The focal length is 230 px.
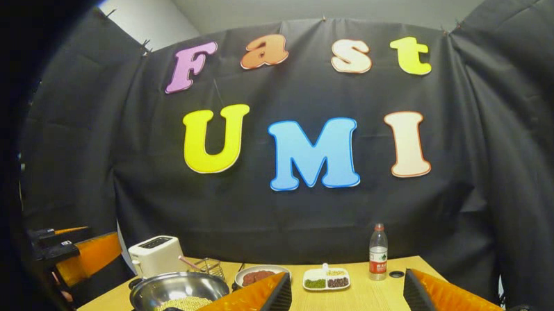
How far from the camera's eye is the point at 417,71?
81.8cm

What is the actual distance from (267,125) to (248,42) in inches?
21.75

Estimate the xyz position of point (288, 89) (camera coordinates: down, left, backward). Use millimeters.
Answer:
(-316, -36, -919)

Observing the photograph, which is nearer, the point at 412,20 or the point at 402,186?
the point at 402,186

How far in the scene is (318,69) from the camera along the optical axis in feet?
2.996

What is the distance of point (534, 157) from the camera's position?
334 mm

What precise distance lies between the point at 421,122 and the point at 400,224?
1.598ft

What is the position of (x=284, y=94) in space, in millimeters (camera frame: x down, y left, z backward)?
(-294, -19, -918)

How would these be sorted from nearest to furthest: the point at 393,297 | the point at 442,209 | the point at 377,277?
1. the point at 393,297
2. the point at 377,277
3. the point at 442,209

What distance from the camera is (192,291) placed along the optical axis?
18.42 inches

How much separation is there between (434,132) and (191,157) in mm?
1033

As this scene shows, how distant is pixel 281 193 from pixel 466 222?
767mm

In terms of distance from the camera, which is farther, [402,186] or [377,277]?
[402,186]

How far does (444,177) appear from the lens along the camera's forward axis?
0.688 meters

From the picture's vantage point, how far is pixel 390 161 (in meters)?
0.771

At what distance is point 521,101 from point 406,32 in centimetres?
73.4

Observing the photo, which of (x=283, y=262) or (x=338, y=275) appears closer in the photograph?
(x=338, y=275)

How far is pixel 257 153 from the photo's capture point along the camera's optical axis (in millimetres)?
896

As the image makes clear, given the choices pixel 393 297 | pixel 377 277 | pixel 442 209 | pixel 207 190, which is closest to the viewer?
pixel 393 297

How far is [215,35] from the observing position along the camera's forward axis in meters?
1.063

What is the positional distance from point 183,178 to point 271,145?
0.440 m

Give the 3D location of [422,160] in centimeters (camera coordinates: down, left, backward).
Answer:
(0.7, -55.9, -73.2)

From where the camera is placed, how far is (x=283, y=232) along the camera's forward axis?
827mm
